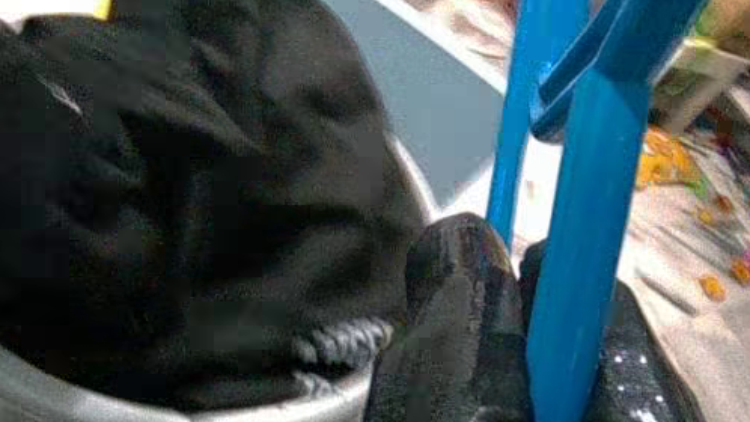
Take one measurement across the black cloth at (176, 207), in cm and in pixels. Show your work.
Actual span ≈ 22.0 cm
Endpoints: (111, 9), (241, 402)
Apparent span = √((241 - 111)² + (402 - 9)²) = 414 px
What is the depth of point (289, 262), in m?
0.310
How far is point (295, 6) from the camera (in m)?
0.379
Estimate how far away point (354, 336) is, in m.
0.334
